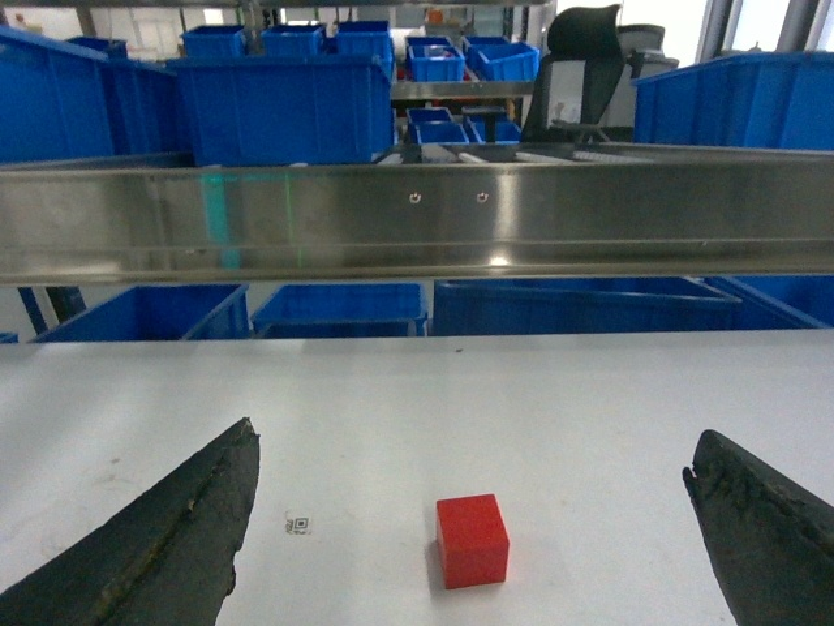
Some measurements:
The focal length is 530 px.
The magnetic block is approximately 4 cm in width.
Measured from the camera, the farther of the magnetic block and the white tabletop is the white tabletop.
The actual distance between the magnetic block and the white tabletop is close to 22 cm.
The camera is separated from the small printed marker by 34 cm.
